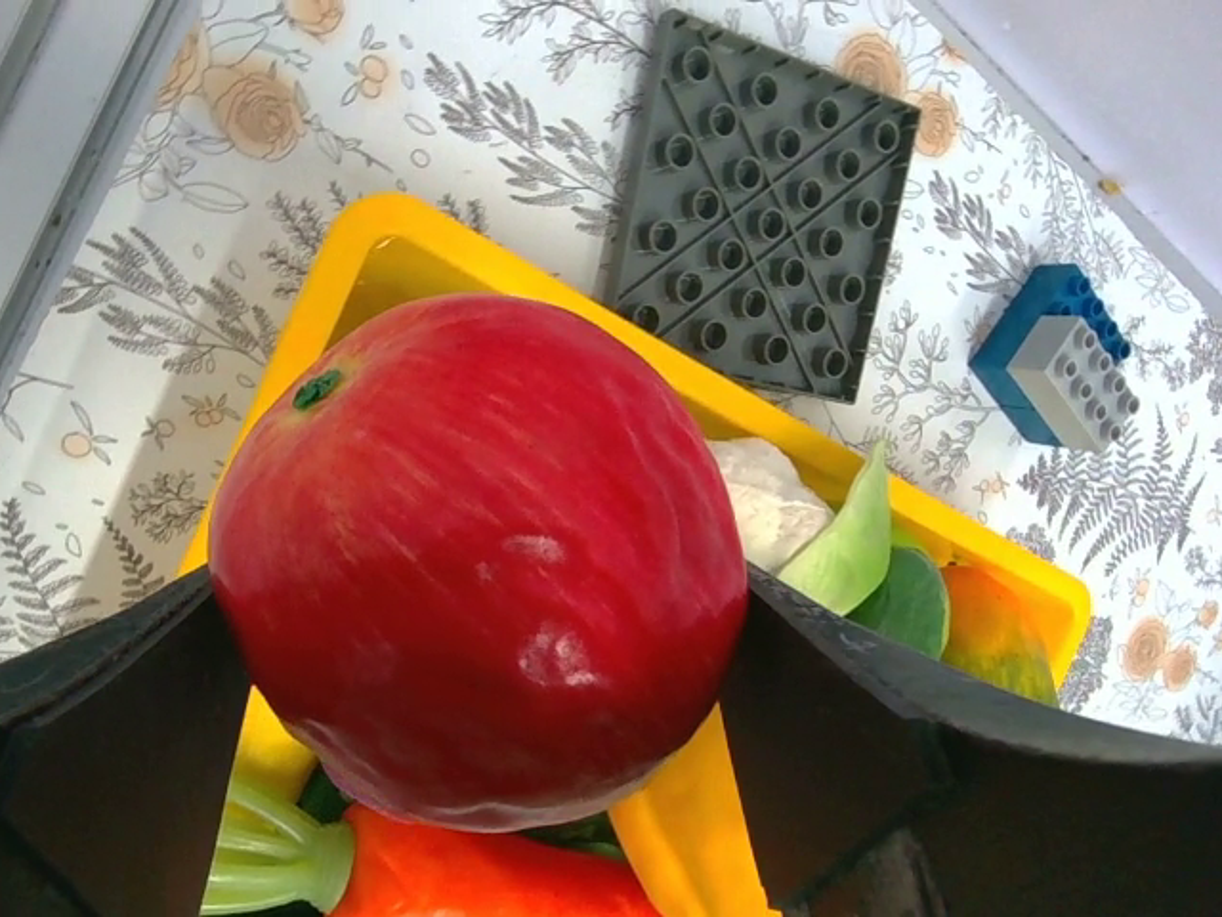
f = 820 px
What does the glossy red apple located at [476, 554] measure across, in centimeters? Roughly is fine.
7 centimeters
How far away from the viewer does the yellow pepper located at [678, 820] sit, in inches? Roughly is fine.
8 inches
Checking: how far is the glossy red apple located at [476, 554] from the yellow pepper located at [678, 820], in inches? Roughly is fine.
6 inches
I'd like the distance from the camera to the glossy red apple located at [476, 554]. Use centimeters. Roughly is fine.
10 centimeters
